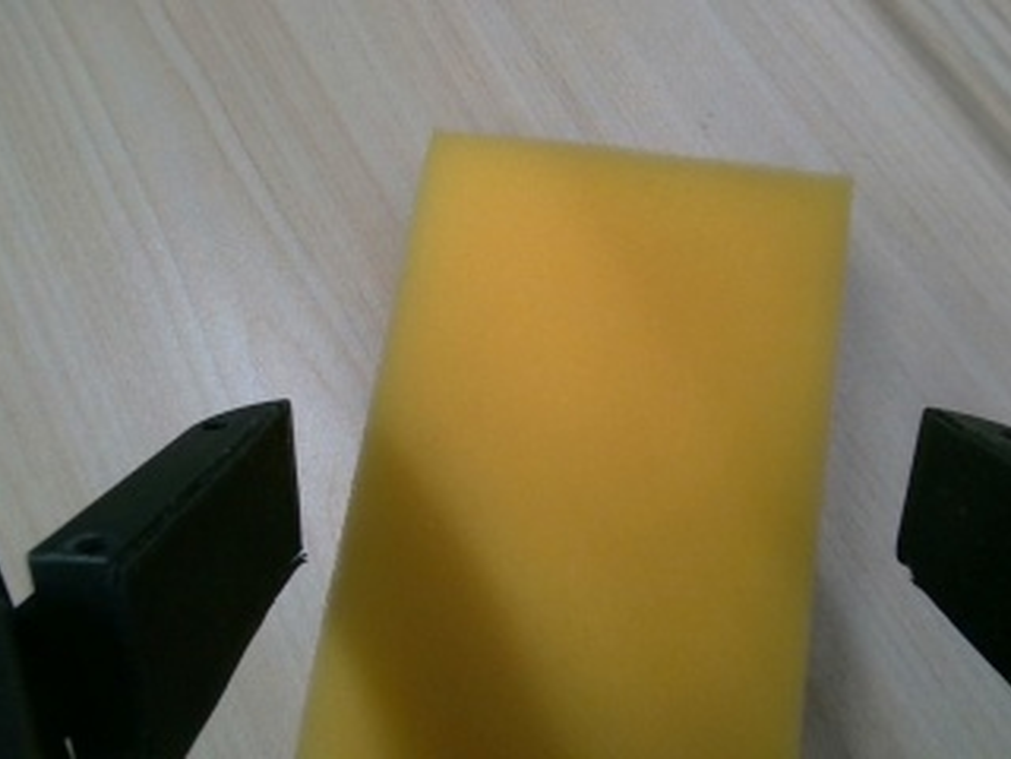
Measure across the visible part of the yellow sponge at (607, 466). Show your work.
Real span: about 7.0 cm
Edge pixels: (366, 444), (819, 487)
Span in the image = sqrt((819 - 366)^2 + (487 - 444)^2) = 455 px
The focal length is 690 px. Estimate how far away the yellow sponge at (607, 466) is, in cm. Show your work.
Depth = focal length * real span / span in the image = 690 * 7.0 / 455 = 10.6 cm
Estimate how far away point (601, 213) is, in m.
0.113
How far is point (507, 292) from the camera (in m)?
0.112
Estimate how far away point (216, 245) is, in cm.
15.2
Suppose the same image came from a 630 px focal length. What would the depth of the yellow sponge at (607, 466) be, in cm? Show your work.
Depth = focal length * real span / span in the image = 630 * 7.0 / 455 = 9.7 cm
